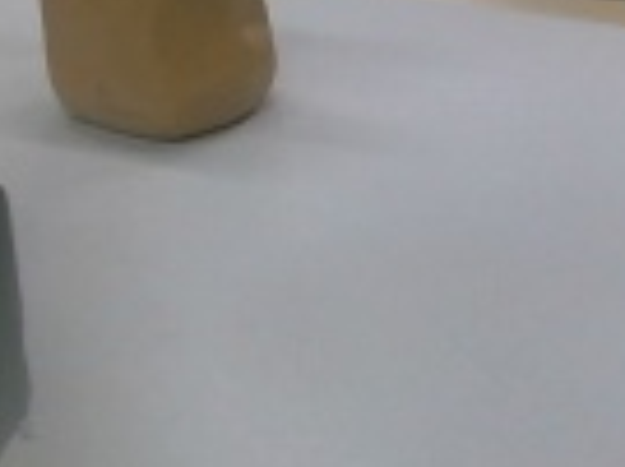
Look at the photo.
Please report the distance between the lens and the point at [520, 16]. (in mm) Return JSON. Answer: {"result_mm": 463}
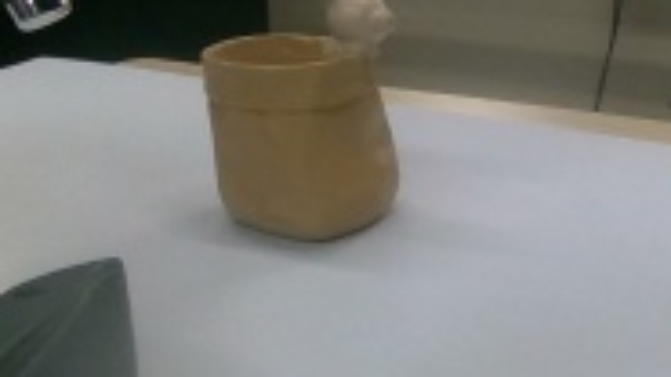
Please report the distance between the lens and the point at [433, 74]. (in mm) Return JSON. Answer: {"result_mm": 1707}
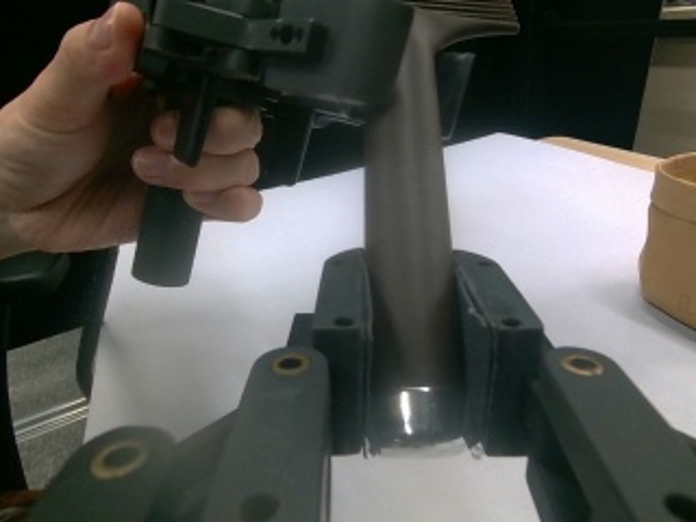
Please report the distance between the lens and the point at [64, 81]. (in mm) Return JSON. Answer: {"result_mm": 166}
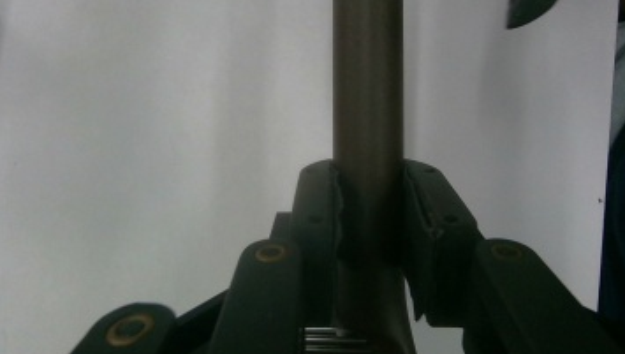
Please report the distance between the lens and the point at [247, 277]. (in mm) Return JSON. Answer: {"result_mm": 61}
